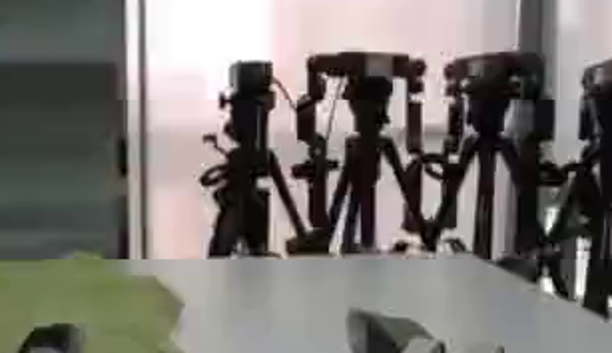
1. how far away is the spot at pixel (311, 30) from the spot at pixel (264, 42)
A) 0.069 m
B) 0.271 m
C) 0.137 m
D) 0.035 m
C) 0.137 m
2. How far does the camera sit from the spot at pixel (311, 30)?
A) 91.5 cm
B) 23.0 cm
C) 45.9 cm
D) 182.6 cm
D) 182.6 cm
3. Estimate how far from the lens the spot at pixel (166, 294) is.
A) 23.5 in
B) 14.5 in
A) 23.5 in
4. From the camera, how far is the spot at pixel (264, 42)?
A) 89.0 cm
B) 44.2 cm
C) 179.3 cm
C) 179.3 cm
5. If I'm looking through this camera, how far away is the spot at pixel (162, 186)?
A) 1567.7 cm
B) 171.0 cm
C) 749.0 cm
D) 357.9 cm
B) 171.0 cm
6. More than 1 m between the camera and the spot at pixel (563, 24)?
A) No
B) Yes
B) Yes
